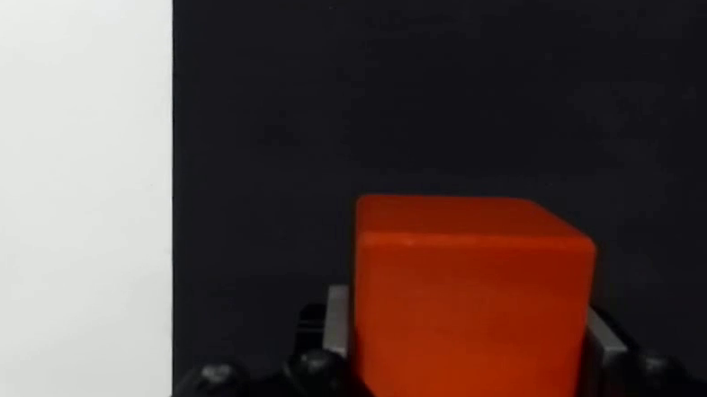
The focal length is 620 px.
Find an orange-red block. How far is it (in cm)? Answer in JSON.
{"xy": [474, 263], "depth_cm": 13.9}
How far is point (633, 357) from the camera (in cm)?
12.6
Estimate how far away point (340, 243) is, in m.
0.235
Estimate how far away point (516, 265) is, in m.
0.139
